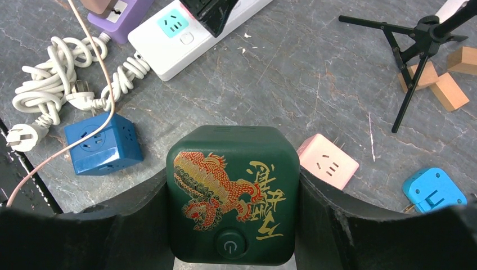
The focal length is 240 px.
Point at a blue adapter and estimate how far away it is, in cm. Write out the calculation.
Position in the image: (433, 189)
Endpoints: (414, 206), (452, 180)
Apparent span = √((452 − 414)² + (206 − 180)²) = 46 px
True span ≈ 5.9 cm
Distance = focal length × true span ÷ apparent span = 240 × 5.9 ÷ 46 = 30.8 cm
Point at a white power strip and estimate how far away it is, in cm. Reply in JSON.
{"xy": [191, 27], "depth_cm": 33.1}
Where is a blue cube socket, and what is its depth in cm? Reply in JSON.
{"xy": [104, 144], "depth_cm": 27.3}
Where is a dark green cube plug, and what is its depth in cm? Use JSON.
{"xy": [232, 197], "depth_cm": 10.1}
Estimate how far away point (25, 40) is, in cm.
35.9
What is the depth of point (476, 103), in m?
0.35
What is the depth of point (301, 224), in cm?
10.8
